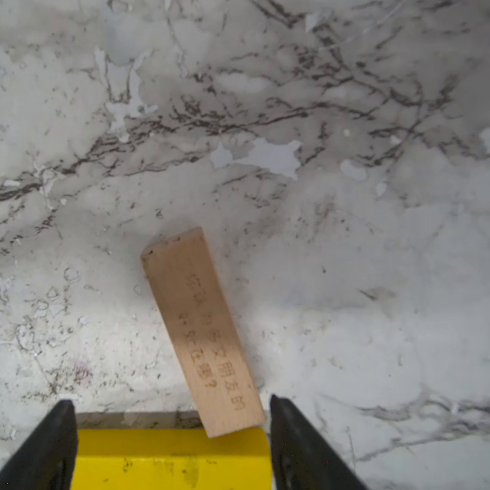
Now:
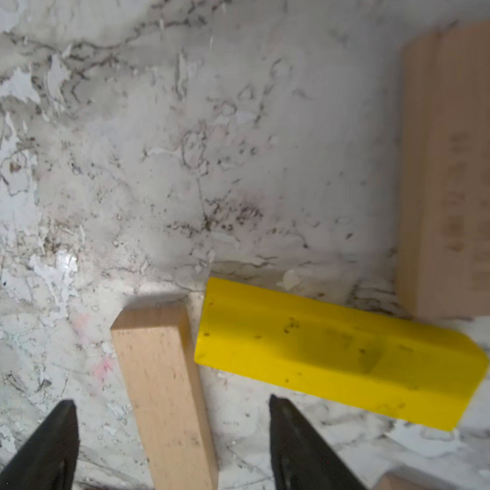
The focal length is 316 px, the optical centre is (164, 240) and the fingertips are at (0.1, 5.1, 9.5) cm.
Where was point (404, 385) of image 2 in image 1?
out of view
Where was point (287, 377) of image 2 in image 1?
out of view
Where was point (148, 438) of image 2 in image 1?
out of view
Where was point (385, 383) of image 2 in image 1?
out of view
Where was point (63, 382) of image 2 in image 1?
out of view
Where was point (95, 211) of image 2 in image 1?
out of view
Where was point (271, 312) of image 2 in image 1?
[109, 459]
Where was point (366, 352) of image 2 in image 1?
[187, 471]
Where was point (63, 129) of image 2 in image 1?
out of view
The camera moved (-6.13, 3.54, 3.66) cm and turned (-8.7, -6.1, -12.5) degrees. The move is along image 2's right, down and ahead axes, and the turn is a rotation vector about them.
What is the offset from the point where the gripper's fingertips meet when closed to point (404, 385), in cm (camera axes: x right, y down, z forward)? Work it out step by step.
In image 1: out of view, so can't triangulate
Depth by eye ~ 10.6 cm
Right of the camera ~ 8.0 cm
Down from the camera ~ 4.5 cm
Offset = (right, down, depth) - fingertips = (8.0, 4.5, 10.6) - (0.1, 5.1, 9.5) = (7.9, -0.6, 1.1) cm
Between the fingers? no
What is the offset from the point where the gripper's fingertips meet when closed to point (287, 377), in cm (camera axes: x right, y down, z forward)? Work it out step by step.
In image 1: out of view, so can't triangulate
Depth by eye ~ 11.6 cm
Right of the camera ~ 4.5 cm
Down from the camera ~ 4.7 cm
Offset = (right, down, depth) - fingertips = (4.5, 4.7, 11.6) - (0.1, 5.1, 9.5) = (4.4, -0.4, 2.1) cm
Between the fingers? no
